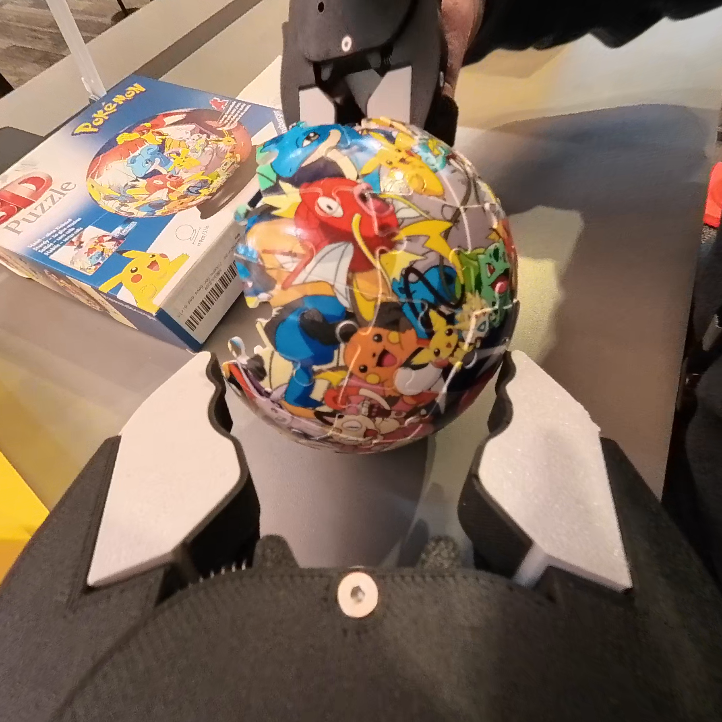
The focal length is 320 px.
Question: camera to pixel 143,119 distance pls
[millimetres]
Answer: ~262 millimetres

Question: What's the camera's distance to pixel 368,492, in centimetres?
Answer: ~17.3 centimetres

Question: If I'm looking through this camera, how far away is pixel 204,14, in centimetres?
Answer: ~48.0 centimetres

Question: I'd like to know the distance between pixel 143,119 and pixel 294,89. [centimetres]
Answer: ~15.3 centimetres

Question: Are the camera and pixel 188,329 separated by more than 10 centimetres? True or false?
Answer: True

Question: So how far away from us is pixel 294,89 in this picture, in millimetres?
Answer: ~193 millimetres

